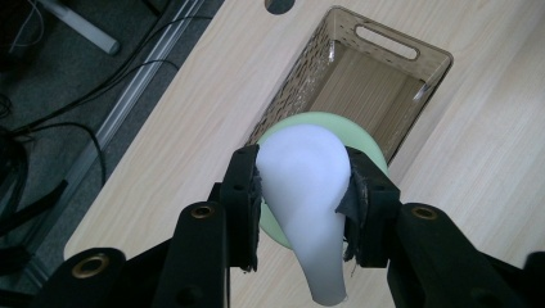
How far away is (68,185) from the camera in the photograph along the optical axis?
3.990ft

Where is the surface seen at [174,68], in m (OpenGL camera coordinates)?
(-0.408, 0.358, -1.168)

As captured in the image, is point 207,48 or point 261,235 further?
point 207,48

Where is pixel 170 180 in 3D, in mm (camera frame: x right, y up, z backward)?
(-159, -42, -438)

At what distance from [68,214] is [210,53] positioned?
1170mm

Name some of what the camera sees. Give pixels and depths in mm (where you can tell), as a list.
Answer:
- green bottle shoulder [372, 139]
- bin [378, 77]: 387 mm

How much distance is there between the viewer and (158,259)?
0.066 meters

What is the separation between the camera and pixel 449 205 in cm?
35.0

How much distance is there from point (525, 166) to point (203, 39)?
19.00 inches

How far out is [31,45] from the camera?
1.360m

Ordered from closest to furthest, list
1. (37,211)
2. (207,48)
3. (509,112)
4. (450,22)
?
(509,112) → (450,22) → (207,48) → (37,211)

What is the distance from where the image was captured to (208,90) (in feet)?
1.452

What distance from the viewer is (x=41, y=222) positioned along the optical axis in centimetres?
122.6

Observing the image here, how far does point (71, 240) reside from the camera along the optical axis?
46.3cm

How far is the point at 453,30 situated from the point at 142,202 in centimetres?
52.2

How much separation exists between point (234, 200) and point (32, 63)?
177.1 cm

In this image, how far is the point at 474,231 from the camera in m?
0.340

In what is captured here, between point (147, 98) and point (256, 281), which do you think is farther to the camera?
point (147, 98)
